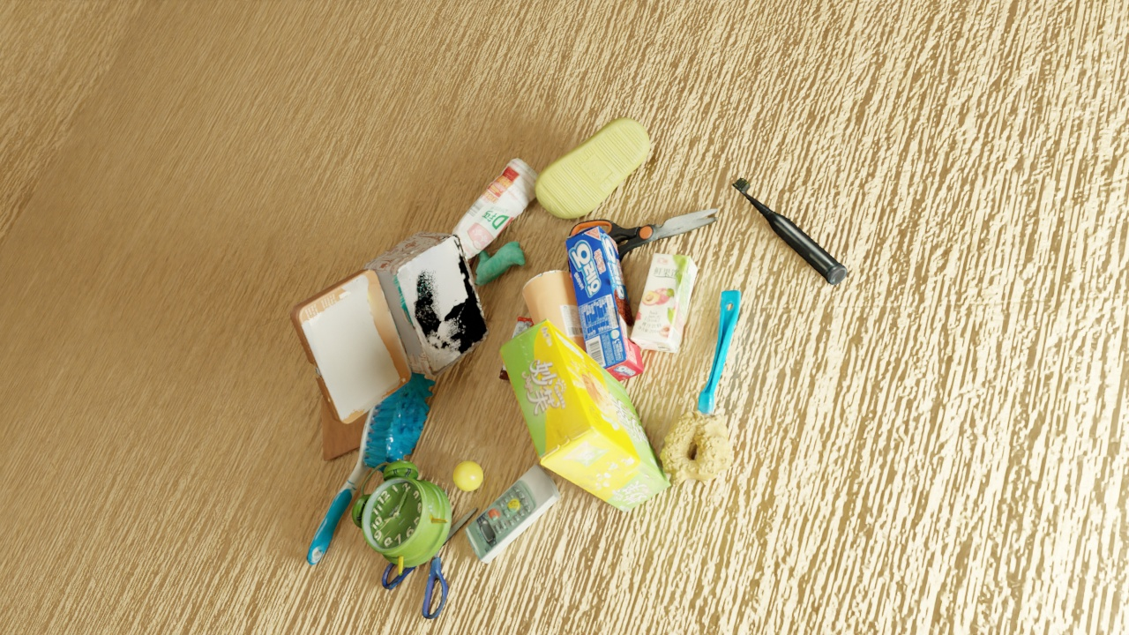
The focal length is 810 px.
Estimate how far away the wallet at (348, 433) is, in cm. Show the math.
Edge pixels: (324, 397), (324, 460)
Physical size ≈ 9.9 cm
Size in pixels = 460 − 397 = 63 px
Distance = focal length × physical size / size in pixels = 810 × 9.9 / 63 = 127.3 cm
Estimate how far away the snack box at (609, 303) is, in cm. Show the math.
Edge pixels: (585, 228), (619, 379)
Physical size ≈ 20.5 cm
Size in pixels = √((619 − 585)² + (379 − 228)²) = 155 px
Distance = focal length × physical size / size in pixels = 810 × 20.5 / 155 = 107.1 cm
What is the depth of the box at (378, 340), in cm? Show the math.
Edge pixels: (314, 367), (472, 277)
Physical size ≈ 25.0 cm
Size in pixels = √((472 − 314)² + (367 − 277)²) = 182 px
Distance = focal length × physical size / size in pixels = 810 × 25.0 / 182 = 111.3 cm
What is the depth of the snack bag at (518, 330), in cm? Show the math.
Edge pixels: (526, 316), (504, 380)
Physical size ≈ 9.6 cm
Size in pixels = √((526 − 504)² + (380 − 316)²) = 68 px
Distance = focal length × physical size / size in pixels = 810 × 9.6 / 68 = 114.4 cm
